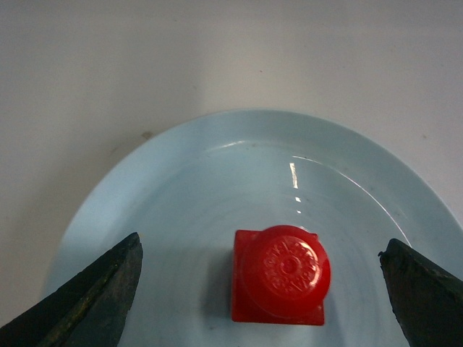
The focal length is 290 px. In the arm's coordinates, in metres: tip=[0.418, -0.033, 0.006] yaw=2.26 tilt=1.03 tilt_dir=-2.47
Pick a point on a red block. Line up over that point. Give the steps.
Red block: pixel (282, 275)
Going straight down, the gripper lands at: (263, 244)
Gap right in the picture ≈ 0.003 m
Gap up in the picture ≈ -0.013 m
Picture right, in the arm's axes = (cos(yaw), sin(yaw)) = (cos(2.26), sin(2.26)) = (-0.636, 0.772)
Picture up, in the arm's axes = (-sin(yaw), cos(yaw)) = (-0.772, -0.636)
Move = gap right × picture right + gap up × picture up = 0.003 × (-0.636, 0.772) + (-0.013) × (-0.772, -0.636) = (0.008, 0.011) m
Goal = tip + move = (0.418, -0.033) + (0.008, 0.011) = (0.426, -0.022) m
Length of the move = √(0.008² + 0.011²) = 0.014 m
Already lined up (within 0.02 m)? 0.014 < 0.02, so yes
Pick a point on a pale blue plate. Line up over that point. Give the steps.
Pale blue plate: pixel (181, 188)
Going straight down, the gripper lands at: (263, 244)
Gap right in the picture ≈ -0.037 m
Gap up in the picture ≈ 0.038 m
Picture right, in the arm's axes = (cos(yaw), sin(yaw)) = (cos(2.26), sin(2.26)) = (-0.636, 0.772)
Picture up, in the arm's axes = (-sin(yaw), cos(yaw)) = (-0.772, -0.636)
Move = gap right × picture right + gap up × picture up = -0.037 × (-0.636, 0.772) + 0.038 × (-0.772, -0.636) = (-0.006, -0.053) m
Goal = tip + move = (0.418, -0.033) + (-0.006, -0.053) = (0.412, -0.086) m
Length of the move = √((-0.006)² + (-0.053)²) = 0.053 m
Already lined up (within 0.02 m)? 0.053 ≥ 0.02, so no
